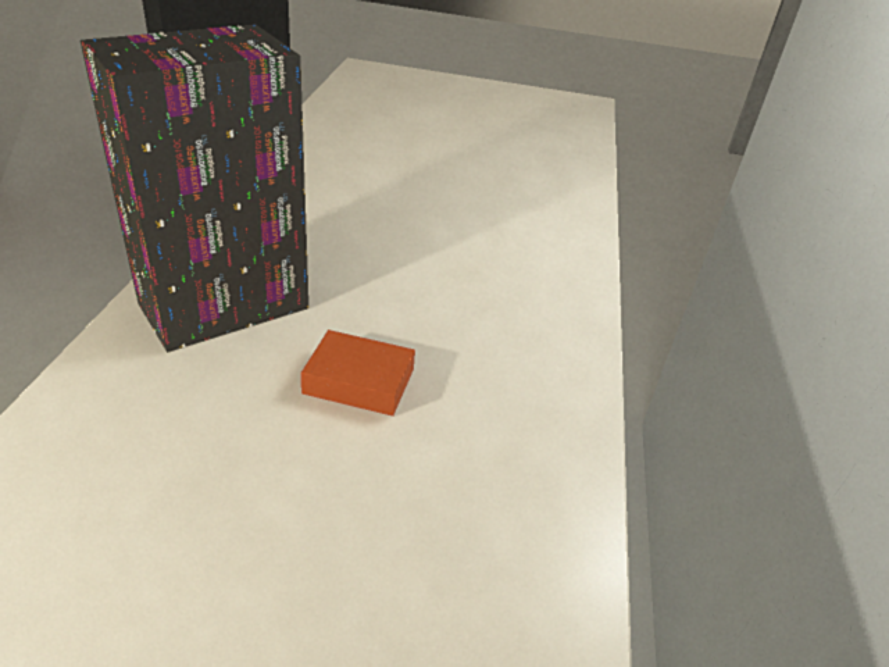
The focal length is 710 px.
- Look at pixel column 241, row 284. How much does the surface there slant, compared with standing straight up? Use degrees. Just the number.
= 0
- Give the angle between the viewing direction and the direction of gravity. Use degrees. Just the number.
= 52
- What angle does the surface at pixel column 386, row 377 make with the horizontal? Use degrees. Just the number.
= 0
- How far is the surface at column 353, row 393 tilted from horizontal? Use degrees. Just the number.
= 89
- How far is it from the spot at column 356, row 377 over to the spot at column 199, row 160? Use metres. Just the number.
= 0.22
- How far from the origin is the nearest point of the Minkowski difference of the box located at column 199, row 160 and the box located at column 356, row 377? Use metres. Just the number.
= 0.07
